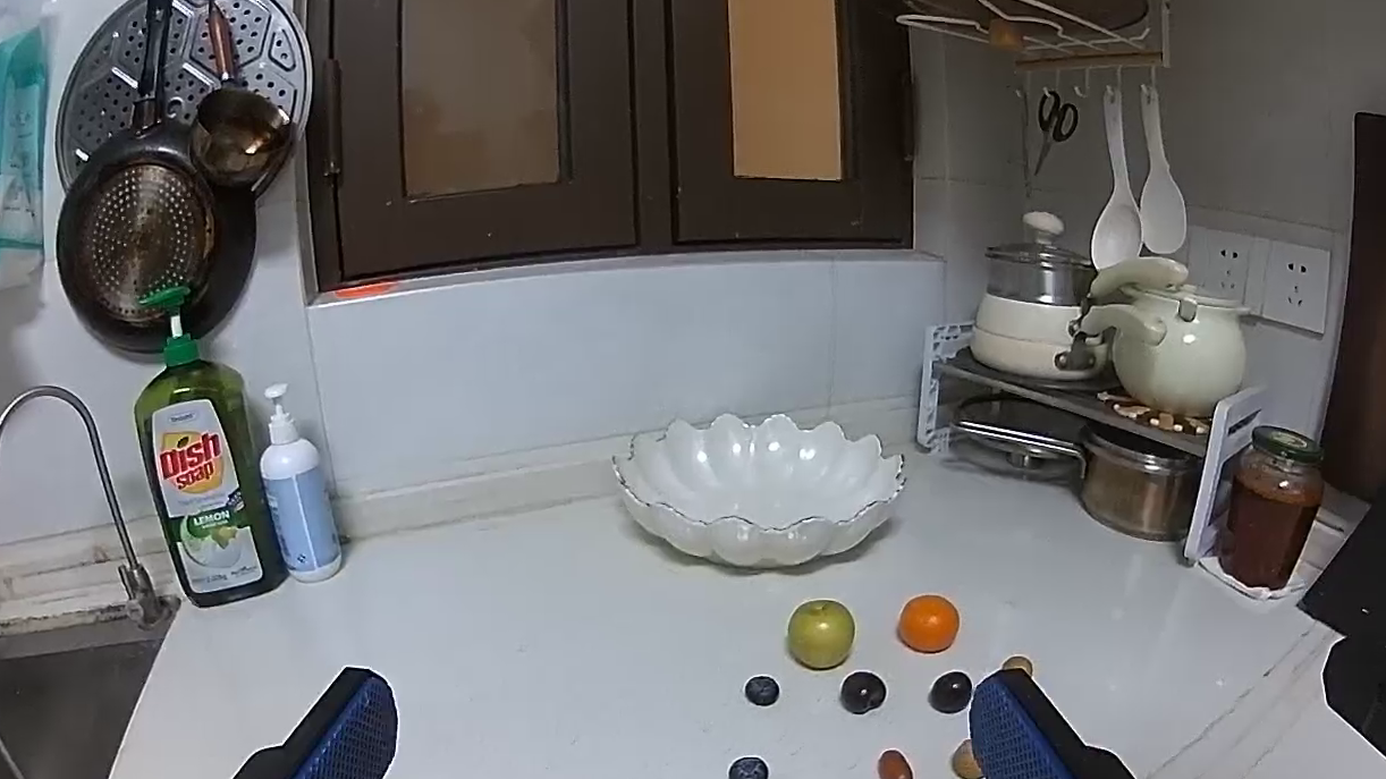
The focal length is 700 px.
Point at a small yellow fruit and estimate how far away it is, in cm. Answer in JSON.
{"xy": [819, 633], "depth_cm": 46.3}
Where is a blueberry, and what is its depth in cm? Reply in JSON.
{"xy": [863, 688], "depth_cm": 42.6}
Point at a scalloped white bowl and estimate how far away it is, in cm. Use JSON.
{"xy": [769, 494], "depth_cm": 74.7}
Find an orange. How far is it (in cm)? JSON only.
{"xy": [927, 623], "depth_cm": 47.9}
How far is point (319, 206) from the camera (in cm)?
62.7
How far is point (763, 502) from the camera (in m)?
0.74
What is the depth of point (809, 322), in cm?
81.8
